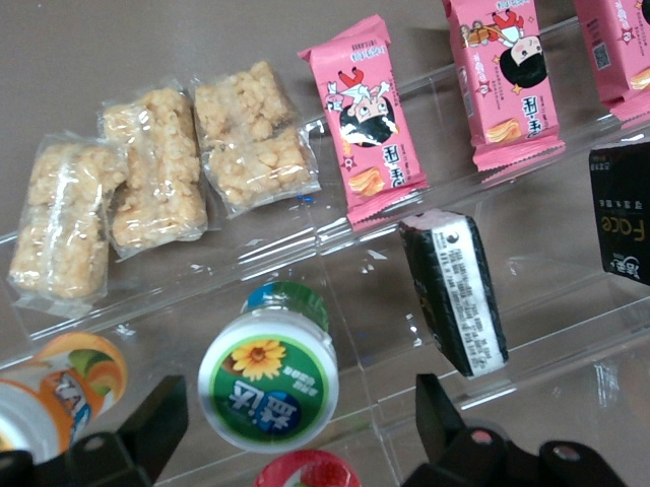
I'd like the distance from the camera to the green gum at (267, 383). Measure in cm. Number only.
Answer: 14.9
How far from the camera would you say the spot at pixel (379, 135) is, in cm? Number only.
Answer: 24.2
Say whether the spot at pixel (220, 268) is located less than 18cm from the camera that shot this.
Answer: no
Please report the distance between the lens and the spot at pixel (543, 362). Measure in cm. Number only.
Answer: 32.9
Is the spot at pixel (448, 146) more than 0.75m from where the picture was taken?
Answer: no
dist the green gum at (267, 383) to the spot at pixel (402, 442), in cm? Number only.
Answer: 23.5
